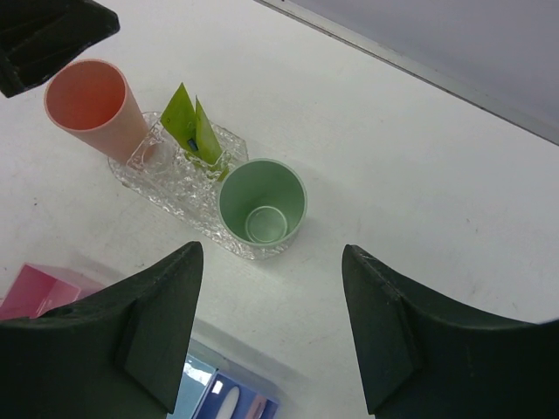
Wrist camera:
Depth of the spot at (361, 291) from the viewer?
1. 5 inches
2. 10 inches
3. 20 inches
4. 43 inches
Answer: 1
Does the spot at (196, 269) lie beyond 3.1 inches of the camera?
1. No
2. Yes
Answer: 2
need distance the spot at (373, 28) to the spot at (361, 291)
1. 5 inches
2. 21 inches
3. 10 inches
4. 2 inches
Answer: 2
